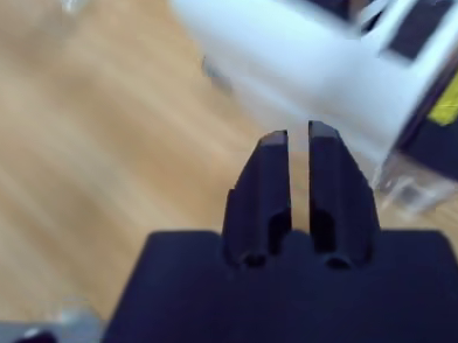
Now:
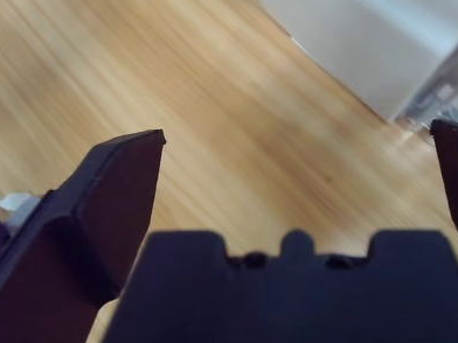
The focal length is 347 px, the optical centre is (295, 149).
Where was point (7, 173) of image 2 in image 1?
[55, 288]
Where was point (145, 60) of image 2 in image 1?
[161, 174]
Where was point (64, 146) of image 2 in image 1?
[101, 257]
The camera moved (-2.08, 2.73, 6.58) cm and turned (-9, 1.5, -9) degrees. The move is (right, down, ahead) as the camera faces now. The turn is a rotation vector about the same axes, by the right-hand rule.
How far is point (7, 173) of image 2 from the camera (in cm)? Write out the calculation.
Match in image 1: (55, 288)
Lens distortion: small
With the camera's turn undone = (55, 288) rotated by (9, -1.5, 9) degrees = (37, 192)
Disparity in x = 37 - 7 = 30 px
Pixels from centre = 37 - 295 = -258 px
Depth = (focal length * move right - pixels from centre * move ahead) / disparity = (347 * (-2.08) - (-258) * 6.58) / 30 = (-721.76 - (-1697.64)) / 30 = 975.88 / 30 = 32.5 cm
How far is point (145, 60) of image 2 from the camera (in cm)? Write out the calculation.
Match in image 1: (161, 174)
Lens distortion: small
With the camera's turn undone = (161, 174) rotated by (9, -1.5, 9) degrees = (152, 97)
Disparity in y = 97 - 60 = 37 px
Pixels from centre = 97 - 149 = -52 px
Depth = (focal length * move down - pixels from centre * move ahead) / disparity = (347 * 2.73 - (-52) * 6.58) / 37 = (947.31 - (-342.16)) / 37 = 1289.47 / 37 = 34.9 cm
